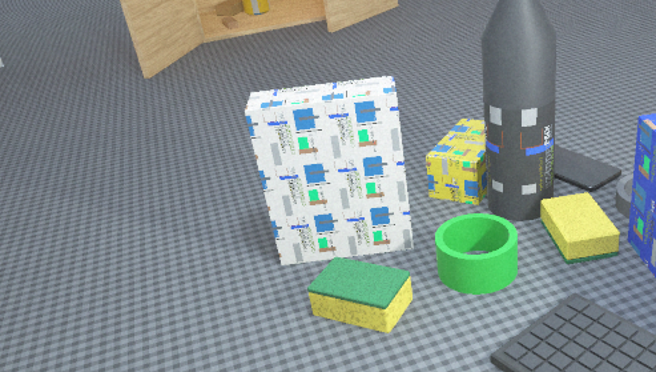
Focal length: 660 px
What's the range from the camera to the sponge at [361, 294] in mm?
690
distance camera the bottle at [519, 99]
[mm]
748
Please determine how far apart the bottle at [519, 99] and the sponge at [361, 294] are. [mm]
291
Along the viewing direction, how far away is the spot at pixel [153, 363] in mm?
711
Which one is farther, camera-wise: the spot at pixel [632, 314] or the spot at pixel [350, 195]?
spot at pixel [350, 195]
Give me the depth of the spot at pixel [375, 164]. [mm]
758
